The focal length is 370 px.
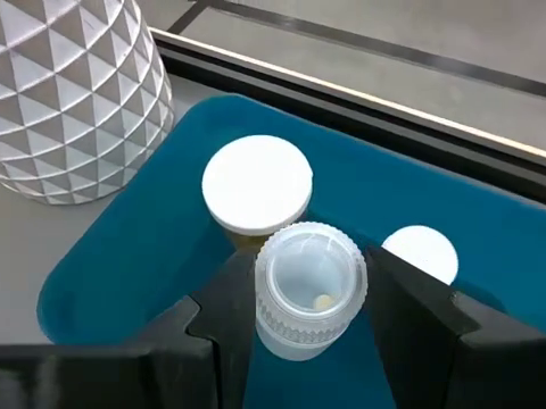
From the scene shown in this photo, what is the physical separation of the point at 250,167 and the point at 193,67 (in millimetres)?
148

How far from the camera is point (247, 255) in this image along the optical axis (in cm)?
9.9

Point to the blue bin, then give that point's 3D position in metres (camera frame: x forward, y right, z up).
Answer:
(135, 238), at (0.170, -0.062, -0.015)

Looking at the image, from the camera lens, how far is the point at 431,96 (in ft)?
4.274

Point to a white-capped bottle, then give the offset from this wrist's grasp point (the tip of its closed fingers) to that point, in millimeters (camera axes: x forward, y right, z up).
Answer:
(258,185), offset (41, -19, 25)

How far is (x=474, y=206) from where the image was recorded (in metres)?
0.148

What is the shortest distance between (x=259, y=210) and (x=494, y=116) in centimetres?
136.1

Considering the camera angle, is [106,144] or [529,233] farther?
[106,144]

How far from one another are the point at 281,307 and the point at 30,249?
197 millimetres

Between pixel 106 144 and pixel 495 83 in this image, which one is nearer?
pixel 106 144

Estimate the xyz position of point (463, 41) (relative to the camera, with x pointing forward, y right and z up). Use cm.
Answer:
(141.8, 74.6, 63.9)

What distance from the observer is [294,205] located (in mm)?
144

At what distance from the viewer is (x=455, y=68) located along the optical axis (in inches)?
53.29

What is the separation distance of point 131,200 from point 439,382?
5.35 inches

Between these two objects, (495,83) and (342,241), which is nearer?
(342,241)

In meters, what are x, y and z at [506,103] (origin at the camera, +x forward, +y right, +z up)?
(1.252, 0.809, 0.349)

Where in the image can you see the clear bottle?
(306, 283)

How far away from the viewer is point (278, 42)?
1.529m

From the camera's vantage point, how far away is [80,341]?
0.143 meters

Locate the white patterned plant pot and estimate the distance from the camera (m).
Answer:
(44, 92), 0.165 m

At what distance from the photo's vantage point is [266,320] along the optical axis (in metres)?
0.109
